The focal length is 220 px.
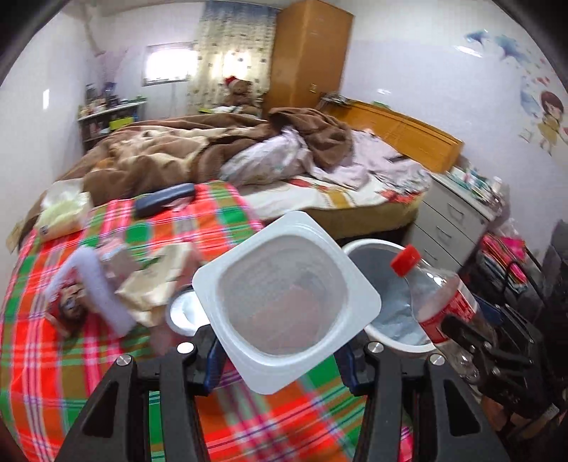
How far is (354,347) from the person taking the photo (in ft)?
0.266

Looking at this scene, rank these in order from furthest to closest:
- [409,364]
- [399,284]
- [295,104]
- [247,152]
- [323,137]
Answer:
[295,104], [323,137], [247,152], [399,284], [409,364]

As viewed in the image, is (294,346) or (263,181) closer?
(294,346)

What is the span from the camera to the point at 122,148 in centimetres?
67.0

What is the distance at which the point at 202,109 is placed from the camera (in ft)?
6.584

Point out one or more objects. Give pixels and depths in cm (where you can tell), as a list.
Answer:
- empty white plastic cup (287, 302): 9.6 cm
- beige cloth (156, 280): 19.3 cm
- red can (67, 309)
- lilac roll (99, 288): 17.7 cm
- dark case (164, 198): 38.9 cm
- tissue pack (64, 210)

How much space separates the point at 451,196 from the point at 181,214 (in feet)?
3.657

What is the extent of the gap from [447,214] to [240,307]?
114.4 cm

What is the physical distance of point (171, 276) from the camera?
0.591 feet

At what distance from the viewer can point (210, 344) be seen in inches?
3.34

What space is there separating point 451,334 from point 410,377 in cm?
11.0

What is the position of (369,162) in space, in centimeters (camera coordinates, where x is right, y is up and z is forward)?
(52.4, 51.2, 115.4)

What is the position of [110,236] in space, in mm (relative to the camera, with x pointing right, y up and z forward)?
(-317, 23, 313)

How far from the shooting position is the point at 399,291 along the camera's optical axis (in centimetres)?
41.1

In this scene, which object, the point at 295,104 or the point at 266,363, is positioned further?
the point at 295,104

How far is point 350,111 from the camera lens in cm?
168.9

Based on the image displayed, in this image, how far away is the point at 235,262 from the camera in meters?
0.096

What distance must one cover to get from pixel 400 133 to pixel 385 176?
1.942 ft
